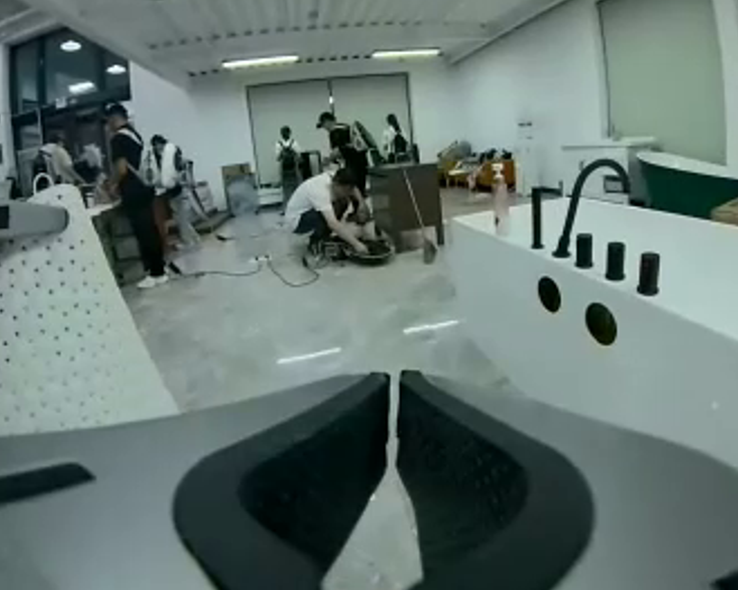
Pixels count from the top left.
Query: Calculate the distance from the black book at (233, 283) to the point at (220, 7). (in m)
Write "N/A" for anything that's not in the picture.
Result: N/A
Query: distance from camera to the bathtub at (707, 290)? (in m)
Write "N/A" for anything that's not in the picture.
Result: 0.54 metres
